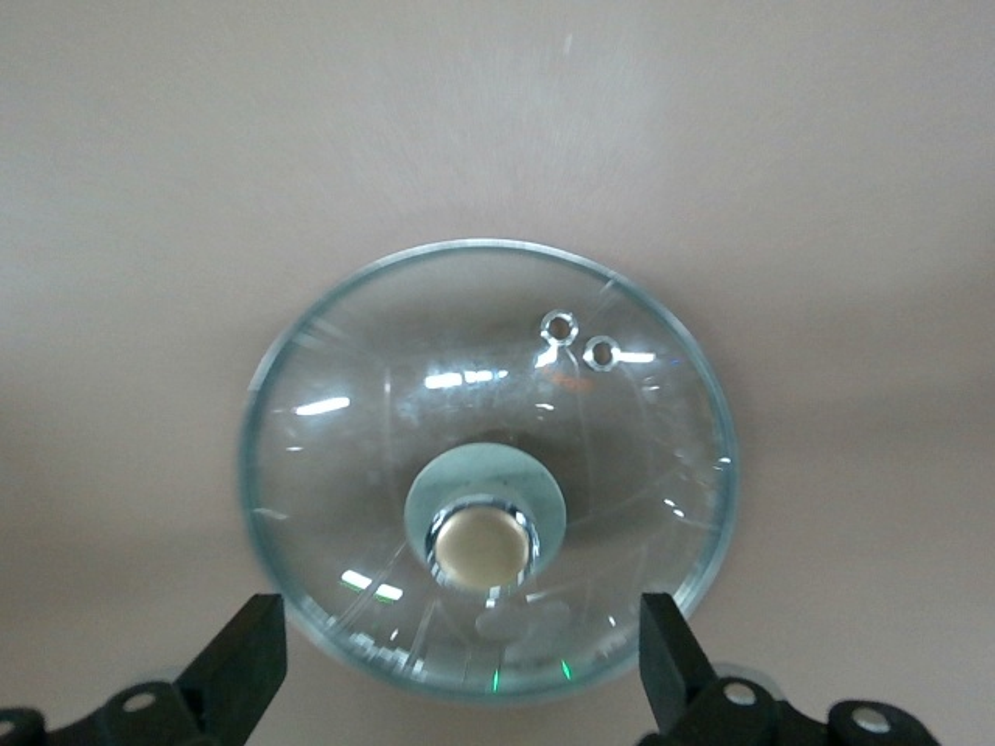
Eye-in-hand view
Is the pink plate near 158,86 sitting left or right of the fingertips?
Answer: No pink plate visible
